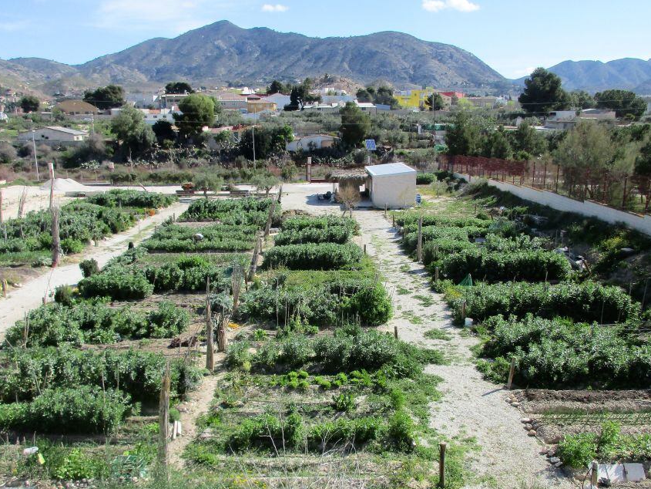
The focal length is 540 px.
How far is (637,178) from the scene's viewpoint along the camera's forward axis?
2051 cm

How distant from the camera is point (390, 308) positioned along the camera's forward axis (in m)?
15.0

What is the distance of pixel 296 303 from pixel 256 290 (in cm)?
202

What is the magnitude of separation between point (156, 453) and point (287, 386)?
10.4 ft

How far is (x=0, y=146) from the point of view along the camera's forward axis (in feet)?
186

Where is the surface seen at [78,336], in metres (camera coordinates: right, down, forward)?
(-5.95, 2.22, 12.99)

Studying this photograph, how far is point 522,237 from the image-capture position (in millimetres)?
20392

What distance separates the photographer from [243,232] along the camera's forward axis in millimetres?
23821

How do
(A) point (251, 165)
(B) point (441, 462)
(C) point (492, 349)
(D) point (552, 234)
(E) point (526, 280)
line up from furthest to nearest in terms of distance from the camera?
1. (A) point (251, 165)
2. (D) point (552, 234)
3. (E) point (526, 280)
4. (C) point (492, 349)
5. (B) point (441, 462)

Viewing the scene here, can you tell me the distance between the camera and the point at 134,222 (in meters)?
28.2

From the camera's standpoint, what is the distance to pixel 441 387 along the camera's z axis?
11167mm

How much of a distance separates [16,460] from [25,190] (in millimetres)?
29260

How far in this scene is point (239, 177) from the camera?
4290 centimetres

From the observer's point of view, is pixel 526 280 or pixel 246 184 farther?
pixel 246 184

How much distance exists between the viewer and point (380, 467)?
27.8ft

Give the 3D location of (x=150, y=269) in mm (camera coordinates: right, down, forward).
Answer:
(-5639, 807, 17362)

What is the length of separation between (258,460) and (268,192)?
90.3 feet

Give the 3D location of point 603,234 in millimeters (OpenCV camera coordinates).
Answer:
(10529, -394, 20430)

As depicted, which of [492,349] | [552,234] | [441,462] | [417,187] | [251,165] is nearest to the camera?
[441,462]

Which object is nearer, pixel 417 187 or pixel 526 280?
pixel 526 280

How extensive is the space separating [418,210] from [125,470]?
991 inches

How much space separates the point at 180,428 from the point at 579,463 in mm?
6664
